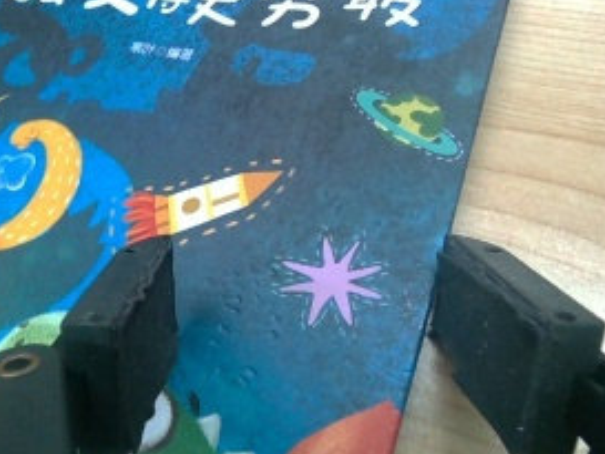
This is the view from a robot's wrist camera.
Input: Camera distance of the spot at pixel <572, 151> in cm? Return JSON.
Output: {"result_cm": 12.6}
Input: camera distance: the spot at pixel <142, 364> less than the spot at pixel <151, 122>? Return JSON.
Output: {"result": true}
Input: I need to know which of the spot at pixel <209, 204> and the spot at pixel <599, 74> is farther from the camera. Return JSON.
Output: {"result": "spot at pixel <599, 74>"}
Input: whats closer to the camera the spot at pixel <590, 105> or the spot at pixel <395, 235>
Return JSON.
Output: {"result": "spot at pixel <395, 235>"}
